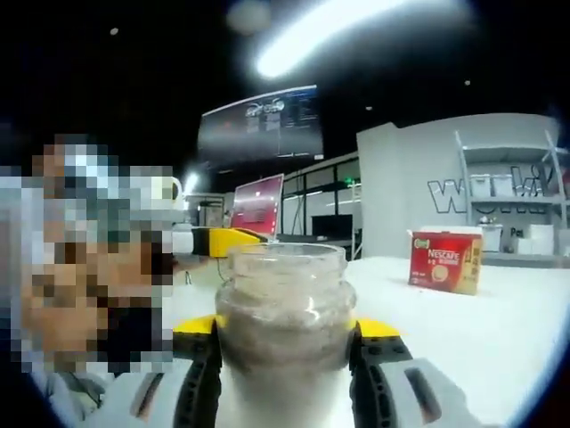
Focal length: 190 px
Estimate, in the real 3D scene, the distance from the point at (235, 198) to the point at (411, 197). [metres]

About 2.542 m.

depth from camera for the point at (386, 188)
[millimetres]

It's about 2431 mm away.

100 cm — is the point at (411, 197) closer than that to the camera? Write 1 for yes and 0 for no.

0

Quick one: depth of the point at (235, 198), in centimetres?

It's 90.1 cm away.

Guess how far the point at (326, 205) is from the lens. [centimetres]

Approximately 425.3 cm.

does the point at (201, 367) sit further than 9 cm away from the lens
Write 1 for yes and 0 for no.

0

